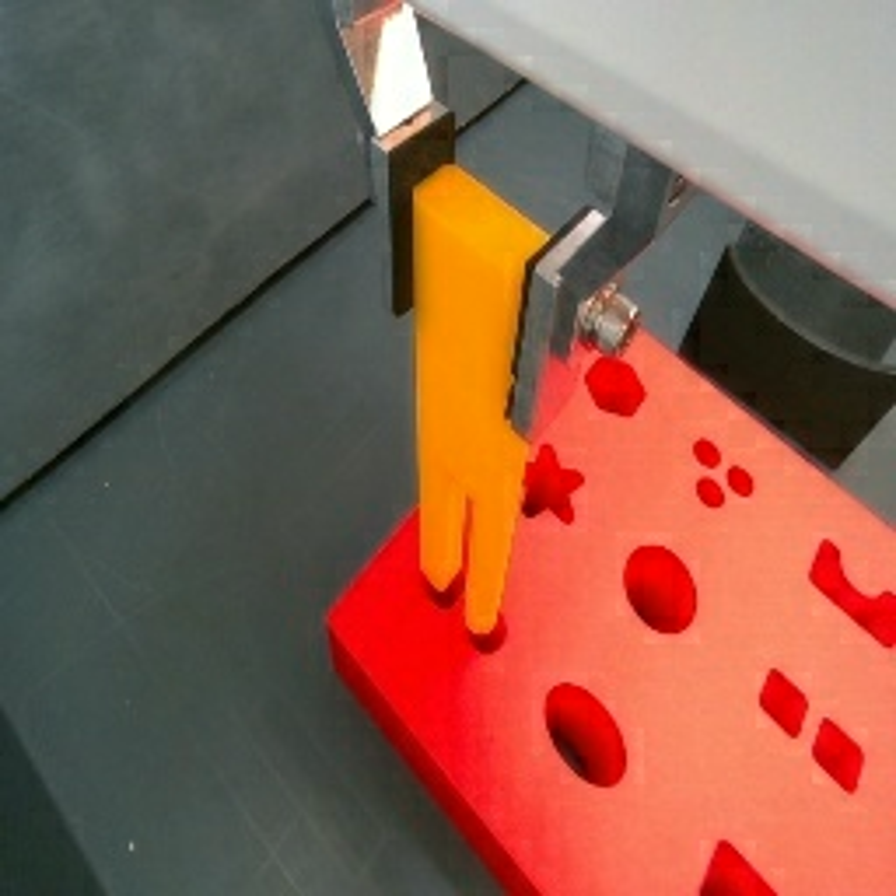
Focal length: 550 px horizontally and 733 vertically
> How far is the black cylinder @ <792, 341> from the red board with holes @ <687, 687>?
20.4 cm
